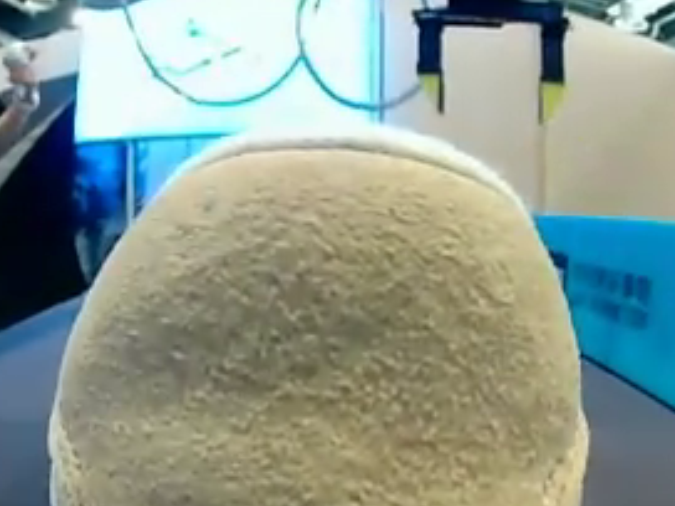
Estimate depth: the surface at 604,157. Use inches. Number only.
78.5
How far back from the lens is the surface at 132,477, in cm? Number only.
4.7
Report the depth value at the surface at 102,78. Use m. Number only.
1.697
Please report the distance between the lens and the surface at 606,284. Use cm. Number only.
44.9
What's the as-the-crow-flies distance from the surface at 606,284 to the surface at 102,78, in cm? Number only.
178.5
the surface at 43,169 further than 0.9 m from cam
yep
